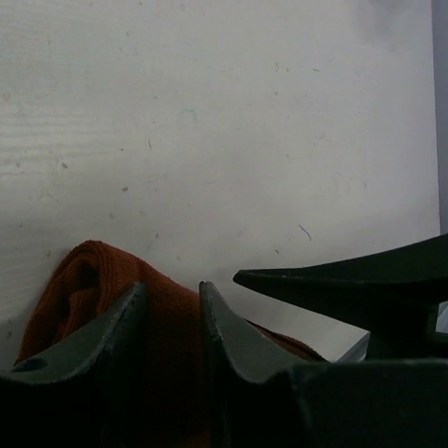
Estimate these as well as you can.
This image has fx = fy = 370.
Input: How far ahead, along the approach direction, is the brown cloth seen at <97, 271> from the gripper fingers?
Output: Approx. 5 mm.
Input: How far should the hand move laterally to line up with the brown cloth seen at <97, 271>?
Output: Just about 31 mm to the left.
